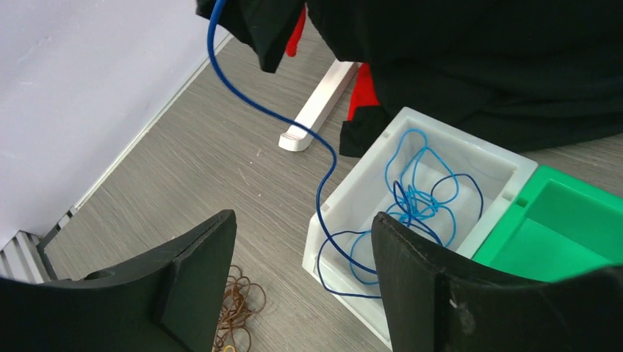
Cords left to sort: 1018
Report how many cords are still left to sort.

There are 1018 cords left to sort.

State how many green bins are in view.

one green bin

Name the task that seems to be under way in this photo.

sorting cords into bins

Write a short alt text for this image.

A gripper's view of tangled cords and two open bins on a wood-look surface.

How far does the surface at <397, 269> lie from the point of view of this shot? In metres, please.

0.109 meters, roughly.

